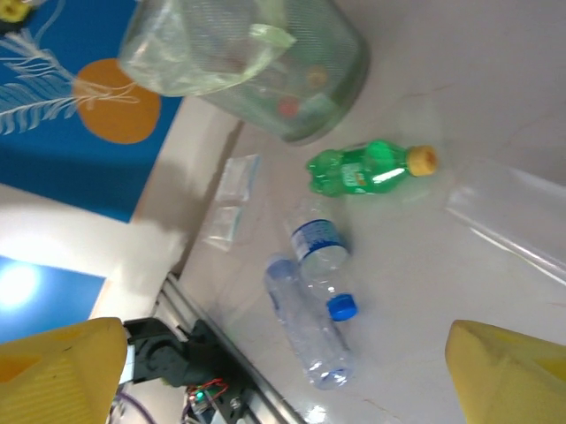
Could you work out the 3D offset from the gripper's fingertips to the green bottle? Three numbers please, in inches, along the camera axes: x right, y forward, z up. -> (3.8, 10.9, 3.2)
